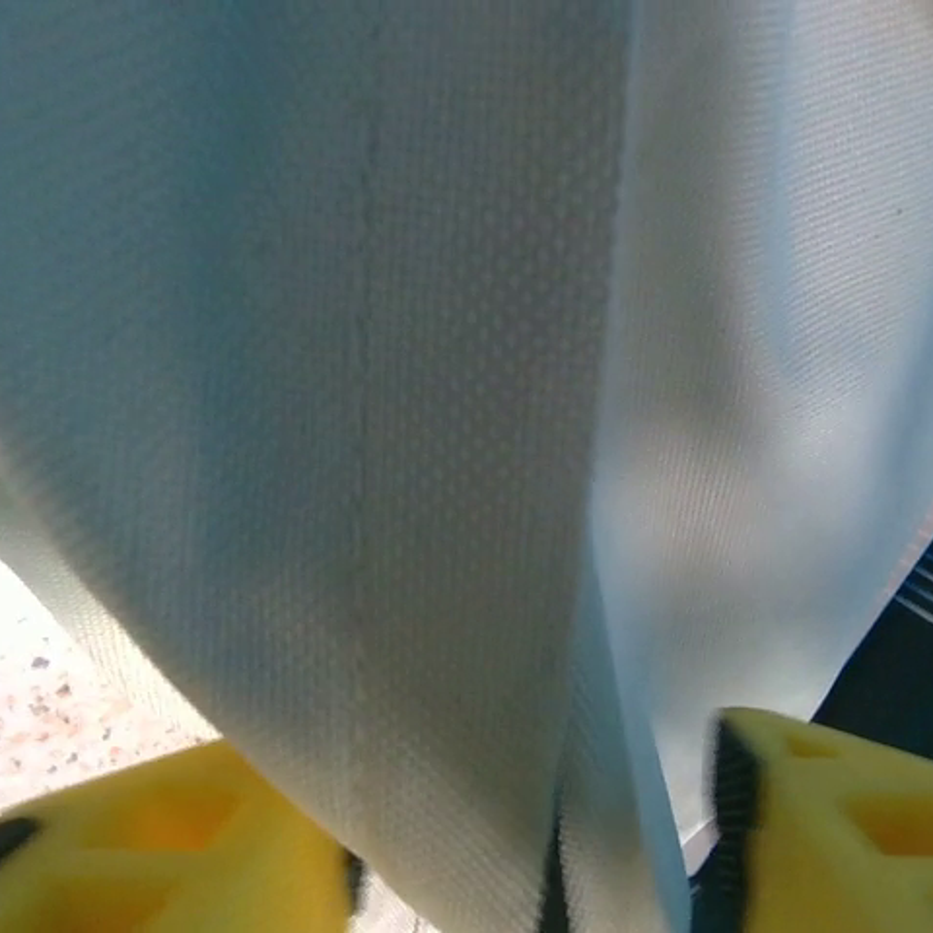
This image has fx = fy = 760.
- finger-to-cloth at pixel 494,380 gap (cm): 5
